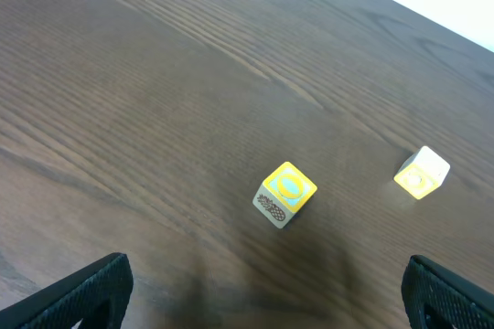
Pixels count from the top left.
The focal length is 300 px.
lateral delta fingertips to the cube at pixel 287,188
Maybe 0.016 m right.

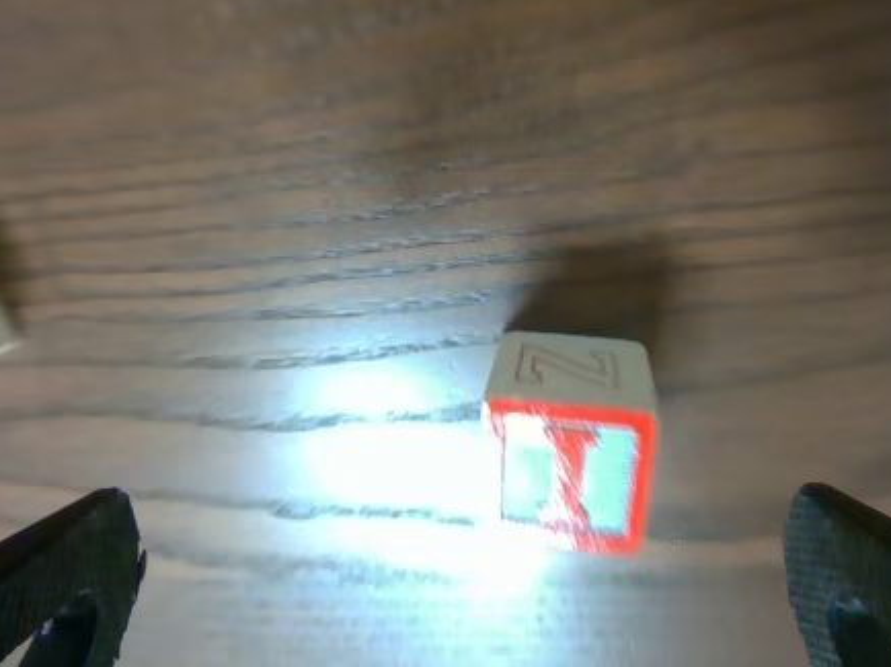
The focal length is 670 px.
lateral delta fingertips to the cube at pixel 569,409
Maybe 0.020 m right.

